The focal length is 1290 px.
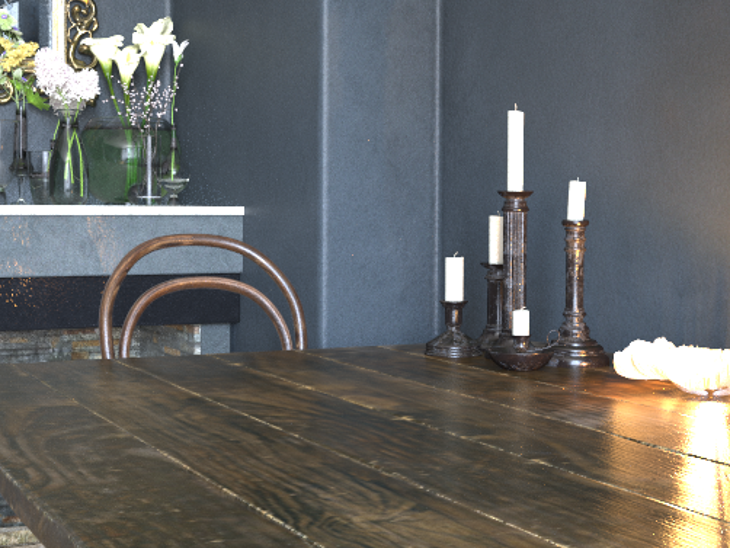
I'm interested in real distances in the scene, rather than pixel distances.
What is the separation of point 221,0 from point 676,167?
5.26ft

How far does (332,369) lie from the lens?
1.96 meters

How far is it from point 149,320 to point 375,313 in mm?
641

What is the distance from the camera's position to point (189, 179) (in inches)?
146

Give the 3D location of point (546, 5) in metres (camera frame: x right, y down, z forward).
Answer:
(0.37, -0.54, 2.59)

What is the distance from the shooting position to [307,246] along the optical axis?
295 cm

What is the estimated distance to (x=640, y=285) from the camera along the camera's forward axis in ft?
7.68

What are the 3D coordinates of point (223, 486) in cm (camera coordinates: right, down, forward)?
(-13, 19, 115)

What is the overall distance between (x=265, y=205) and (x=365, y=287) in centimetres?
40

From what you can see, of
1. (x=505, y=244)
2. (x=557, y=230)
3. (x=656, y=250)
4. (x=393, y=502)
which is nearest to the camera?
(x=393, y=502)

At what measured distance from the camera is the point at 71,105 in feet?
11.7

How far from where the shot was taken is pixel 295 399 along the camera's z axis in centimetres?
167

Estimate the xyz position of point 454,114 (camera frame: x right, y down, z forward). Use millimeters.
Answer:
(204, -365, 2931)

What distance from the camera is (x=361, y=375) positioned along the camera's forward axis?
1898 millimetres

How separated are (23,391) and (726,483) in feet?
3.13

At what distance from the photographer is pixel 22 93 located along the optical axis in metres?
3.65

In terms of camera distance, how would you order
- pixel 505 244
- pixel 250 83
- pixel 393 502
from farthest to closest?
1. pixel 250 83
2. pixel 505 244
3. pixel 393 502

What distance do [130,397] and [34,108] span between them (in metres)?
2.19

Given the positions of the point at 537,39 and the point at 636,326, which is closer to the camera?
the point at 636,326

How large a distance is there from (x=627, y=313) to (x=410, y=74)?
871 mm

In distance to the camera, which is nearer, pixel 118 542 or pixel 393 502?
pixel 118 542

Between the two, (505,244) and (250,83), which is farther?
(250,83)

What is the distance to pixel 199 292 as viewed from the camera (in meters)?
3.30
